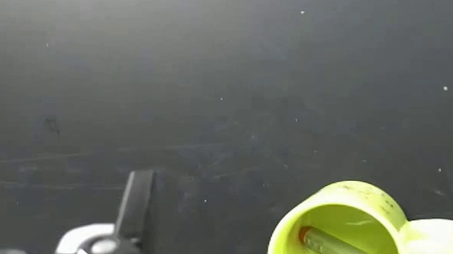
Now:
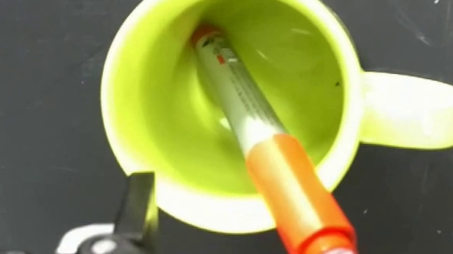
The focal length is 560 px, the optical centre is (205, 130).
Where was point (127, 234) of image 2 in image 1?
on the gripper
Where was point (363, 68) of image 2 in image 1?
[408, 220]
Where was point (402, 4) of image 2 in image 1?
[420, 176]
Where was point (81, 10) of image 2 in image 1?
[227, 218]
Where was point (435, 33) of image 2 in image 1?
[445, 187]
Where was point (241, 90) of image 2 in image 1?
[340, 253]
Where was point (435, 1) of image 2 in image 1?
[439, 170]
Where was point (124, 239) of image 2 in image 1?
on the gripper
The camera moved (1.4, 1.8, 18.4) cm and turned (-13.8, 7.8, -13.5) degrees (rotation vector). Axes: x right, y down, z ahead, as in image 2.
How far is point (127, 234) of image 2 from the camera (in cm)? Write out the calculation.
Same point in image 1: it moves with the camera, so can't triangulate
Depth by eye: about 12.3 cm
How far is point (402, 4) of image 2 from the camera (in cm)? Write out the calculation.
Same point in image 1: (420, 176)
Lens distortion: small
Without the rotation = (420, 176) rotated by (13.8, -7.8, 13.5) degrees = (336, 81)
Shift in y = 81 - 4 = 77 px
Pixels from centre = 81 - 130 = -49 px
Depth = (focal length * move down - pixels from centre * move ahead) / shift = (560 * 1.8 - (-49) * 18.4) / 77 = (1008 - (-901.6)) / 77 = 1909.6 / 77 = 24.8 cm
